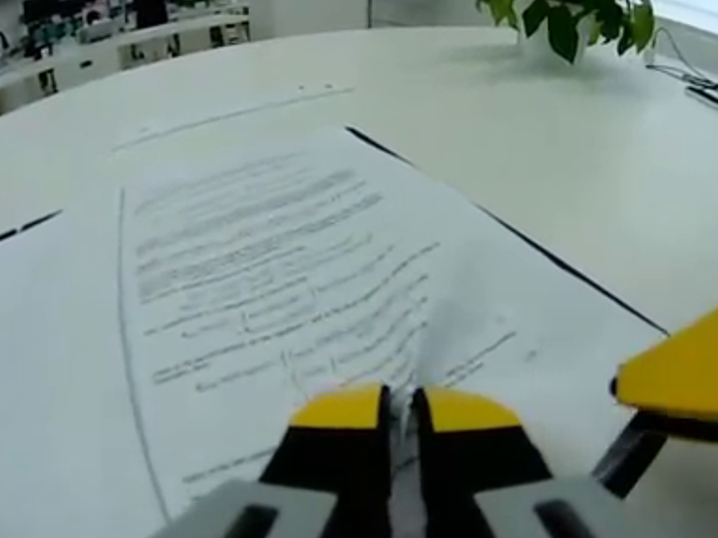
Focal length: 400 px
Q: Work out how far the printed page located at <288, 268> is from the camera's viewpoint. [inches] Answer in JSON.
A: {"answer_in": 6.9}
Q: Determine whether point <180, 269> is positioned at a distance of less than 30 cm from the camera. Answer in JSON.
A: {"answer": true}
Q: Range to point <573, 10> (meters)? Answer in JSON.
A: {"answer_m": 0.469}
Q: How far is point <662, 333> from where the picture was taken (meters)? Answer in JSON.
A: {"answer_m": 0.139}
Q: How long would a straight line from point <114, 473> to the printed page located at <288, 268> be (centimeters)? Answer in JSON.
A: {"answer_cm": 11.6}
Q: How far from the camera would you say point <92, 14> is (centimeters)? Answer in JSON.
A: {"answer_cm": 290.3}
